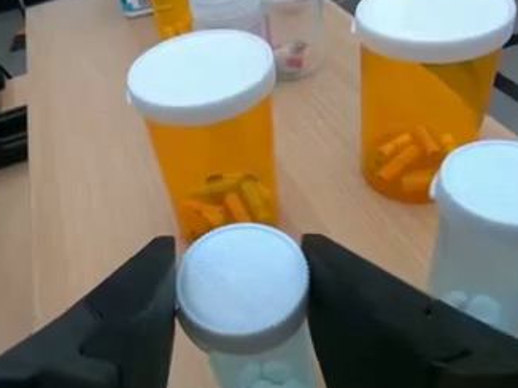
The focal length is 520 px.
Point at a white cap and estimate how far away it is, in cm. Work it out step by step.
Pixel: (242, 272)
Endpoints: (243, 225), (243, 353)
Size in pixels = 353 - 225 = 128 px
Actual size ~ 2.5 cm
Depth = focal length * actual size / size in pixels = 520 * 2.5 / 128 = 10.2 cm
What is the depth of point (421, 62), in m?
0.15
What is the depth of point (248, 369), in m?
0.10
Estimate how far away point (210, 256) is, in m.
0.10
